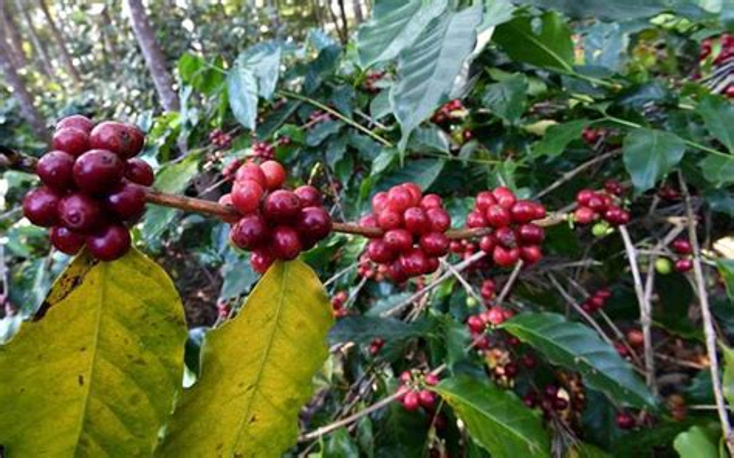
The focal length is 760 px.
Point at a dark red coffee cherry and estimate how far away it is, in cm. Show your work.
Location: (116, 138)
Opposite edges: (90, 133), (143, 143)
Span in the image = sqrt((143 - 90)**2 + (143 - 133)**2) = 54 px
Actual span ~ 1.6 cm
Distance = focal length * actual span / span in the image = 760 * 1.6 / 54 = 22.5 cm
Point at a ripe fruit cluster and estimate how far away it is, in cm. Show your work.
Location: (90, 186)
Opposite edges: (78, 251), (106, 121)
Span in the image = sqrt((106 - 78)**2 + (251 - 121)**2) = 133 px
Actual span ~ 3.9 cm
Distance = focal length * actual span / span in the image = 760 * 3.9 / 133 = 22.3 cm
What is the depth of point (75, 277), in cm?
23.1
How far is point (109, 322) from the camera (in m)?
0.23
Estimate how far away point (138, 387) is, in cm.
23.9
